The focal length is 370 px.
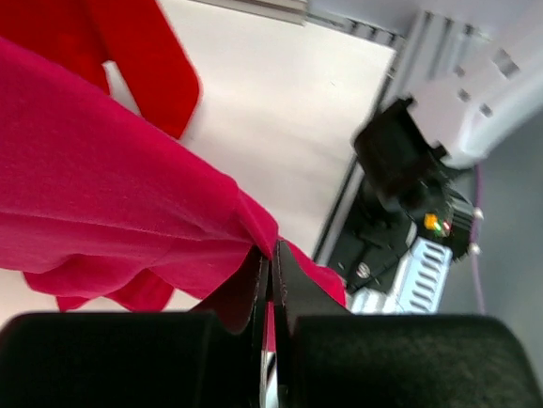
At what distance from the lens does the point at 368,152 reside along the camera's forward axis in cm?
30.2

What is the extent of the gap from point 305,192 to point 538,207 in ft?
0.872

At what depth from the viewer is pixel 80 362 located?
0.032 meters

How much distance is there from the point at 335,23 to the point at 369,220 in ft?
1.044

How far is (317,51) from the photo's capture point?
1.645ft

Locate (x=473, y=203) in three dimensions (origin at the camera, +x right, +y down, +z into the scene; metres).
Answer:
(0.230, -0.001, 0.409)

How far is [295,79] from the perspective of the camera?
0.483 meters

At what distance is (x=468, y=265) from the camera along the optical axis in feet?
1.260

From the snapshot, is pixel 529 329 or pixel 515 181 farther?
pixel 515 181

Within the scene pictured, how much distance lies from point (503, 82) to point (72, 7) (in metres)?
0.310

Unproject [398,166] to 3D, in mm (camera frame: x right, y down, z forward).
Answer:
(99, -29, 283)

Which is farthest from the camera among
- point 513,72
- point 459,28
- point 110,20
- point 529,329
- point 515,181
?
point 459,28

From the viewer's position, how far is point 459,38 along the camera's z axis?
1.651ft

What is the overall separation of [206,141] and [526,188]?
38.2 cm

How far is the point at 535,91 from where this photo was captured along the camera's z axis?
22.2 cm

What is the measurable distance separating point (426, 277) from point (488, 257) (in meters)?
0.075

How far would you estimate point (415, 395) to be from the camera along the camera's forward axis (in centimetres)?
3.1

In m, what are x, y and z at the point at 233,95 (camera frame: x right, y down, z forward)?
(-0.049, -0.140, 0.473)

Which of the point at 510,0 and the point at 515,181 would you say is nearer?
the point at 515,181

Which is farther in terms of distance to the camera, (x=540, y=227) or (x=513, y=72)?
(x=540, y=227)

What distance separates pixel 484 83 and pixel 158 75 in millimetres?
270

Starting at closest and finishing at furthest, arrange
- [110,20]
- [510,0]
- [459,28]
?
1. [110,20]
2. [510,0]
3. [459,28]

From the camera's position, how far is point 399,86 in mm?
474
